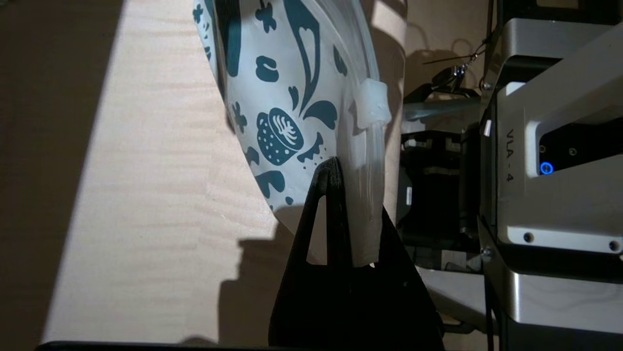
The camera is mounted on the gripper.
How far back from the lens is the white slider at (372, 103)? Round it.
3 inches
